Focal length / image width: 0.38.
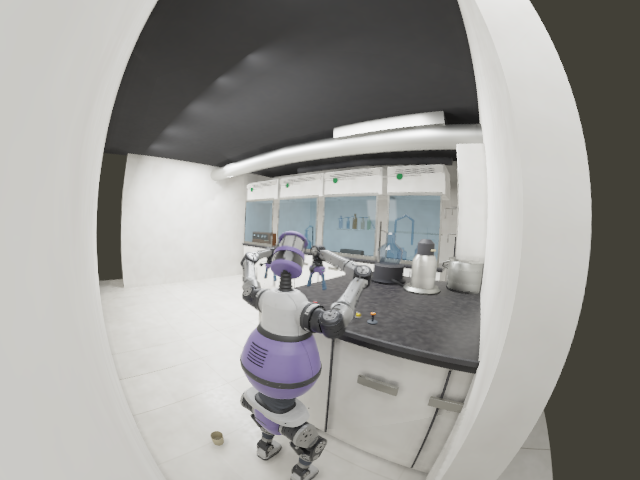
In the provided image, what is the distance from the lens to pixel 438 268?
3613mm

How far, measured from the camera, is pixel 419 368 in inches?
42.69

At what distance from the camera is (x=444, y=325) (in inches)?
54.18

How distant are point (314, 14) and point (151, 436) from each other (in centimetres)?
340.0

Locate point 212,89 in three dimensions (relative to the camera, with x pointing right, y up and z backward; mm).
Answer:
(-1277, 1787, -2275)

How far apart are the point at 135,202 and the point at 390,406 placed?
241.39 inches

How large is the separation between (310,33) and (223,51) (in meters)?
0.82

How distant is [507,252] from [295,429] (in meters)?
1.18

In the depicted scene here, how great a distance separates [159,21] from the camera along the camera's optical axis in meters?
1.01

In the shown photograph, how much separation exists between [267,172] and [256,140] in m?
2.92

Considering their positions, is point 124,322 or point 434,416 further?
point 124,322

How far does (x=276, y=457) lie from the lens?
118.4 centimetres

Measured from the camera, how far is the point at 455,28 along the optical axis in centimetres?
112.0

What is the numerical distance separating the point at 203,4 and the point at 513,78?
194.5cm

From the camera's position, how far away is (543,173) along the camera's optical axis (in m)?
0.38

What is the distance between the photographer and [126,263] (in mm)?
4390

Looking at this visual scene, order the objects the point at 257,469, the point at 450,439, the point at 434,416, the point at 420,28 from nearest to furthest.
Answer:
1. the point at 450,439
2. the point at 434,416
3. the point at 257,469
4. the point at 420,28

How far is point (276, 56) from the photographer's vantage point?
5.826 ft

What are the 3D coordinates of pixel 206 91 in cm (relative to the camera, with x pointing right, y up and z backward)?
(-137.0, 179.3, -229.9)

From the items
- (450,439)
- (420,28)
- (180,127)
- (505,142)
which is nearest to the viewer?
(505,142)

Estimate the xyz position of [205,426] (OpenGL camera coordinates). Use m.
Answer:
(-0.914, -1.490, -1.362)

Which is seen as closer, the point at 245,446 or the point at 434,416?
the point at 434,416

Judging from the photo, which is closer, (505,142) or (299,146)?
(505,142)
